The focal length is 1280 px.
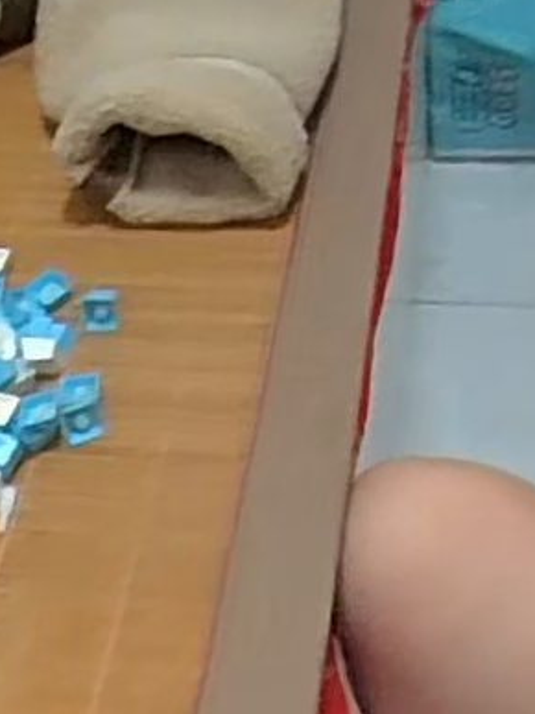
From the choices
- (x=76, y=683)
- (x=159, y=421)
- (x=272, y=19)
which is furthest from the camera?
(x=272, y=19)

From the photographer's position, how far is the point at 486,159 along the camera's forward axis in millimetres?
1449

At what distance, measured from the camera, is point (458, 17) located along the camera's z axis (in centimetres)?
134.6

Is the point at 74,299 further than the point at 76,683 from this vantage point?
Yes

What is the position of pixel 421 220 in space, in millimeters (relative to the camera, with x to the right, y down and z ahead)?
(168, -149, 1380)

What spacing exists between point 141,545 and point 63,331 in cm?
12.8

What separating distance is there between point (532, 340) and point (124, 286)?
72.1 centimetres

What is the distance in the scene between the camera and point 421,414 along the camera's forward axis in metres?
1.307

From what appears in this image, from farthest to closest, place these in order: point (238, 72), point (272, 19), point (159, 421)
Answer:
point (272, 19), point (238, 72), point (159, 421)

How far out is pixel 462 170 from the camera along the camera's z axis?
56.81 inches

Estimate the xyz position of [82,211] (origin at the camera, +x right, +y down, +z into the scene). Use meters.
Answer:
(-0.103, -0.082, 0.722)

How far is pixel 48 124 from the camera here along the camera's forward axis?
2.473ft

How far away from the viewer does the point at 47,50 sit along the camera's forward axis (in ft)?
2.554

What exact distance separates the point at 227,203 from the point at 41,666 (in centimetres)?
27.4

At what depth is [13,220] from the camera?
0.729m

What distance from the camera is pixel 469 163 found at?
4.748ft

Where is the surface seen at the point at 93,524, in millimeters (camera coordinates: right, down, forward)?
(-76, 74, 574)

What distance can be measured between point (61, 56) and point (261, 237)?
191mm

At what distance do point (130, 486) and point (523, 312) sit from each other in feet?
2.574

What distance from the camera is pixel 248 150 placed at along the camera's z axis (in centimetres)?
66.4

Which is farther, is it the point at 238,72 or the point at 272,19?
the point at 272,19

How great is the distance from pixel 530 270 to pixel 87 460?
826 mm

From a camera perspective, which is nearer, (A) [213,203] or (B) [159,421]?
(B) [159,421]
